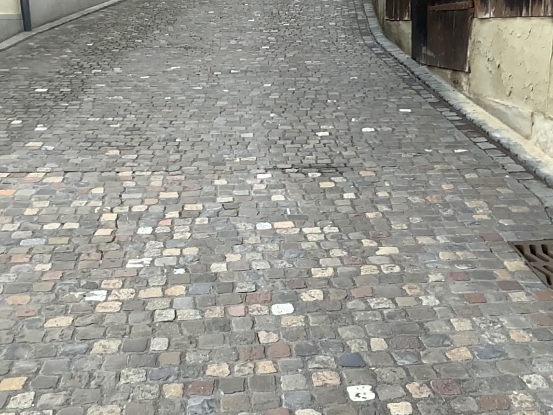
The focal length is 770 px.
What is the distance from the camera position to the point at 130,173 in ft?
15.1

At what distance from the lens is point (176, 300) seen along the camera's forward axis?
10.3ft

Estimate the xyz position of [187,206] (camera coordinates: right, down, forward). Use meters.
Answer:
(-0.47, -0.01, 4.11)

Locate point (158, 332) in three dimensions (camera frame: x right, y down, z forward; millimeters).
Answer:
(-446, 476, 2895)

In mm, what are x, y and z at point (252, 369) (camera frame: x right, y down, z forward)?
(-82, 558, 2636)

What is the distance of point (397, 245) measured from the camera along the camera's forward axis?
3604mm

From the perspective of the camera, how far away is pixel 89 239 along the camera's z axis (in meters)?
3.72

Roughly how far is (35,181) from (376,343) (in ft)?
8.44

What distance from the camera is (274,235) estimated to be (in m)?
3.74

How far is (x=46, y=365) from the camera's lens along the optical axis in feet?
8.76

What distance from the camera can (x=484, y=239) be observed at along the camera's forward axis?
3689 mm

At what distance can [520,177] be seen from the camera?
458 centimetres

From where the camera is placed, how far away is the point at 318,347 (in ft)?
9.07
